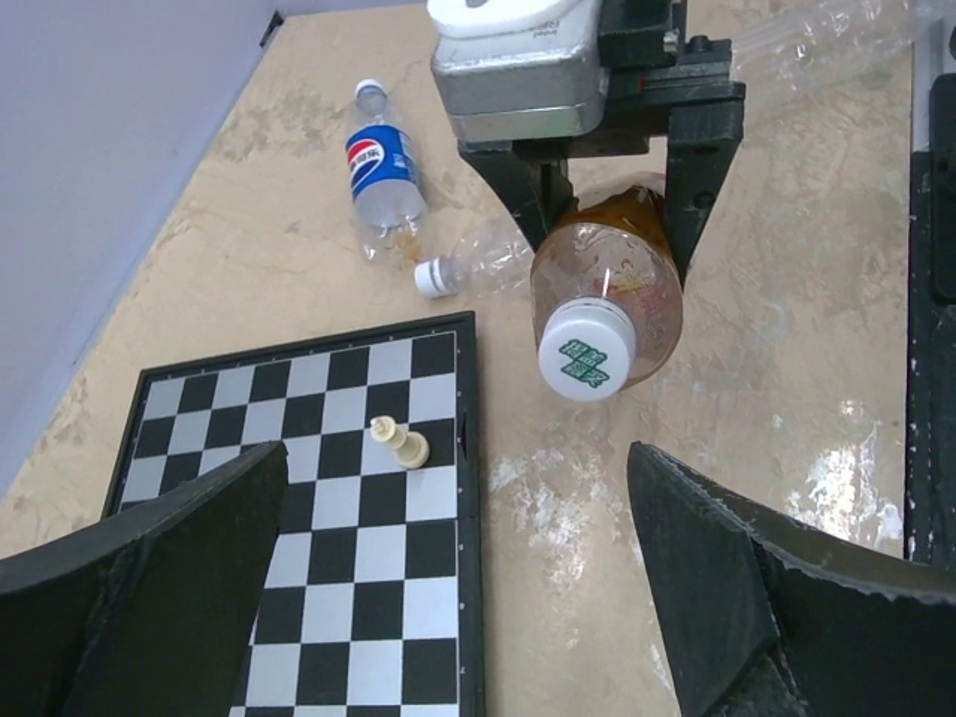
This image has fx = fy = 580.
**If the Pepsi bottle at (381, 166) and the green-printed cap at (583, 360) were packed in a box in reverse order from how the photo shows them, which side would the Pepsi bottle at (381, 166) be on, right or left?**
right

**Would an on-camera flash light the Pepsi bottle at (381, 166) more strongly than the green-printed cap at (583, 360)?**
no

**In a nearest-first ordering of the green-printed cap at (583, 360) and the Pepsi bottle at (381, 166) by distance from the camera, would placing the Pepsi bottle at (381, 166) first be wrong or correct?**
wrong

**Suppose the wrist-camera picture is spun 180 degrees. Of the green-printed cap at (583, 360) or the Pepsi bottle at (381, 166), which ends up closer to the image's top?**
the green-printed cap

**If a spotlight sweeping sideways lit the Pepsi bottle at (381, 166) first and then the green-printed cap at (583, 360), which way was it moving, right or left?**
right

**In a Cartesian frame with y pointing up over the image, would subtracting the y of the green-printed cap at (583, 360) from the y of the Pepsi bottle at (381, 166) give a negative or positive number?**
positive

